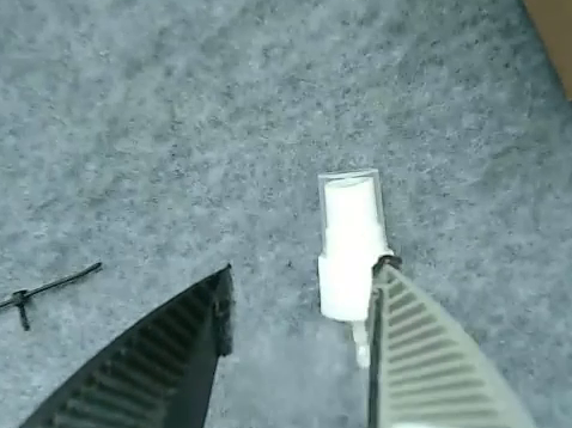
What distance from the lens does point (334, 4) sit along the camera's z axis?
0.524 ft

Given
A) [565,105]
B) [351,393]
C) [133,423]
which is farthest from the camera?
[351,393]

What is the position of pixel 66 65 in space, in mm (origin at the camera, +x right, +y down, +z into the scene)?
(-72, -49, 174)

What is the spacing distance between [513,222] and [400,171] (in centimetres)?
3.6

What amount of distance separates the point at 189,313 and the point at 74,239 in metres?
0.08

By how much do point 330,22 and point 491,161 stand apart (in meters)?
0.06

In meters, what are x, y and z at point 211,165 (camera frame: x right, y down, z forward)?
(-0.024, -0.016, 0.172)

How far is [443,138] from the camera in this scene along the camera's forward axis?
162 mm

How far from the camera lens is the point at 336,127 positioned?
16.5cm

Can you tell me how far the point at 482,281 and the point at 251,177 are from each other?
0.08m

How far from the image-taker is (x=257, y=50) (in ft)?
0.54

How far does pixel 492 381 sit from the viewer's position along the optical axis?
0.09 meters

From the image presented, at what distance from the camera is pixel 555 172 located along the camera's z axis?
0.16 meters

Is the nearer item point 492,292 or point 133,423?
point 133,423

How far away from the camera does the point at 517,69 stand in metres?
0.16

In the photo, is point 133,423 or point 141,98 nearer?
point 133,423

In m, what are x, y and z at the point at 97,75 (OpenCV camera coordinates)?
(-0.062, -0.045, 0.173)

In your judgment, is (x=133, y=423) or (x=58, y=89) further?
(x=58, y=89)

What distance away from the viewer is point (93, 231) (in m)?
0.18

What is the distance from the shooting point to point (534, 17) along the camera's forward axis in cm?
14.7

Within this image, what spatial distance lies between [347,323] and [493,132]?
0.07 m

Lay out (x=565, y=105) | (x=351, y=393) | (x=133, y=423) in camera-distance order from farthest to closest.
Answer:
1. (x=351, y=393)
2. (x=565, y=105)
3. (x=133, y=423)

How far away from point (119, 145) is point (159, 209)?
1.00 inches
